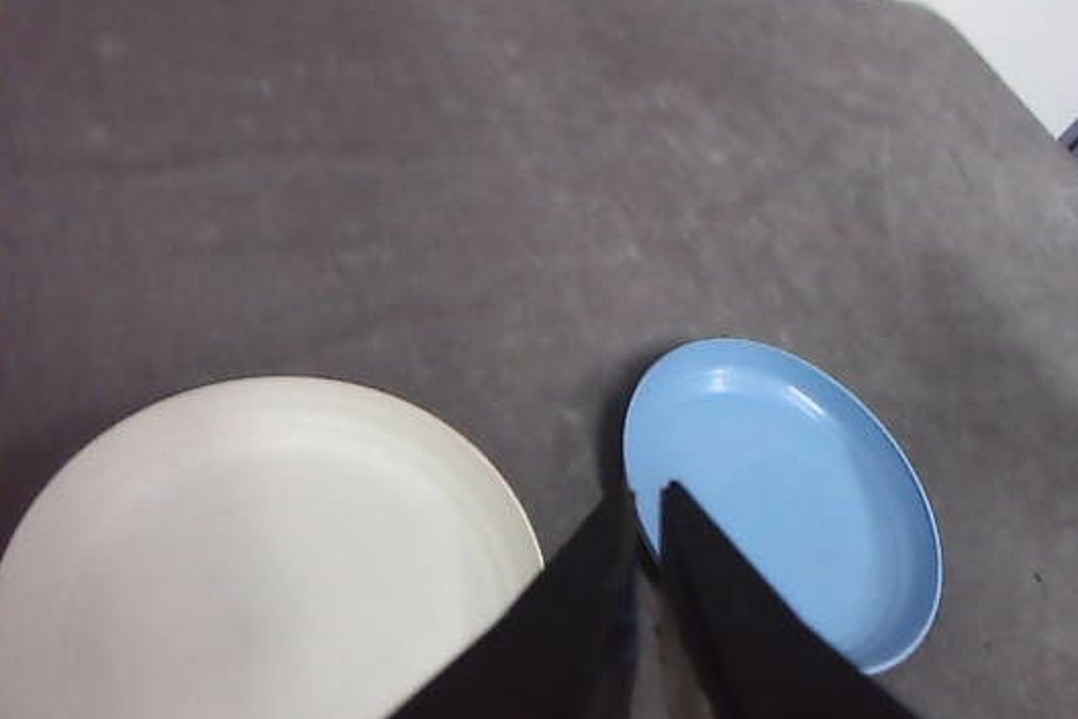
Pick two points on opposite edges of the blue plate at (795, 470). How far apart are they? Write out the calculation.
Real span ≈ 20.1 cm
Edge pixels: (632, 400), (942, 577)
Apparent span = √((942 - 632)² + (577 - 400)²) = 357 px
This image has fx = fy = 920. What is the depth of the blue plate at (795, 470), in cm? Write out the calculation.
Distance from the camera = focal length × real span / apparent span = 920 × 20.1 / 357 = 51.8 cm
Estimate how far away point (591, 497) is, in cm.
47.4
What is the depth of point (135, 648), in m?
0.342
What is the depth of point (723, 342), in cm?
55.4
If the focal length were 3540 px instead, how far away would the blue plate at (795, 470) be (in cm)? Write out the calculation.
Distance from the camera = focal length × real span / apparent span = 3540 × 20.1 / 357 = 199.3 cm
